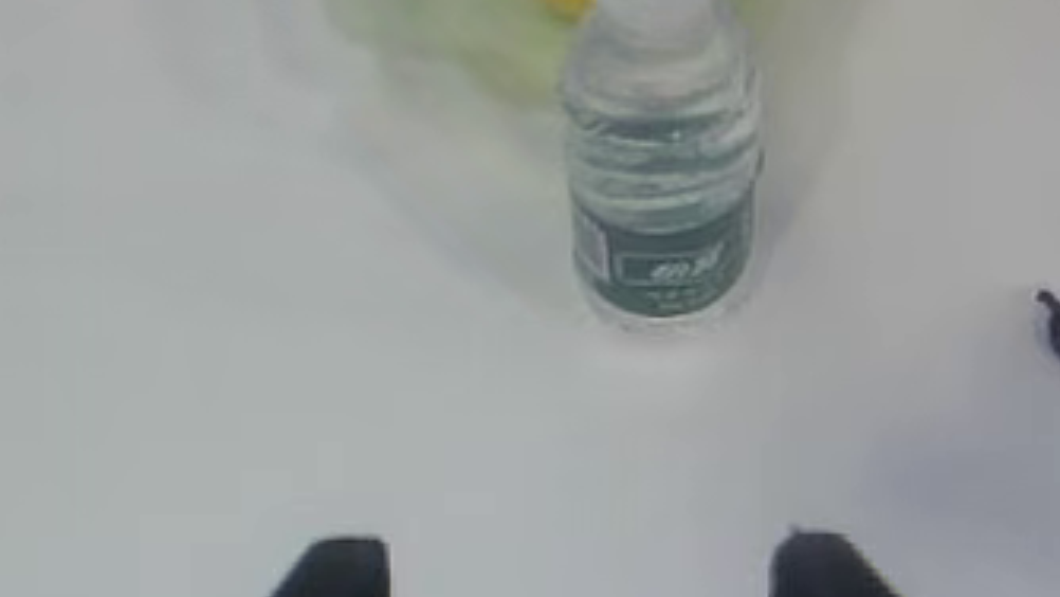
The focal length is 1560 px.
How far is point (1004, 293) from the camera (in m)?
0.529
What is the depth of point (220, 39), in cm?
61.0
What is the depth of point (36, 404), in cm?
53.3
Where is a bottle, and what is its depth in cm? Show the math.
Pixel: (661, 80)
Opposite edges: (567, 116), (760, 106)
Size in pixels = sqrt((760 - 567)^2 + (116 - 106)^2) = 193 px
Physical size: about 5.4 cm
Distance from the camera = focal length * physical size / size in pixels = 1560 * 5.4 / 193 = 43.6 cm
